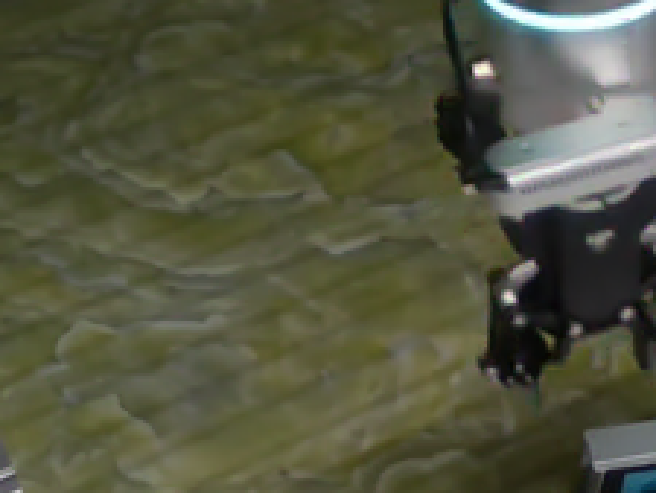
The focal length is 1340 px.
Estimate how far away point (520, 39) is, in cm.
61.2
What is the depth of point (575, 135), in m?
0.641
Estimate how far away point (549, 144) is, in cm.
64.9
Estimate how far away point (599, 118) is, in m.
0.633
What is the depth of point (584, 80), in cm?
61.4
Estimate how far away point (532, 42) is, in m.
0.613
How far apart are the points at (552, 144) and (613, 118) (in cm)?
3.3
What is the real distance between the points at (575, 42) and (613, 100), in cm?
4.0
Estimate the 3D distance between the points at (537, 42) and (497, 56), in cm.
2.6
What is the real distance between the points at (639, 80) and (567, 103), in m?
0.035
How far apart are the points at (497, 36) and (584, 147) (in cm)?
6.8
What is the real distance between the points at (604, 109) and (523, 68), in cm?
4.3
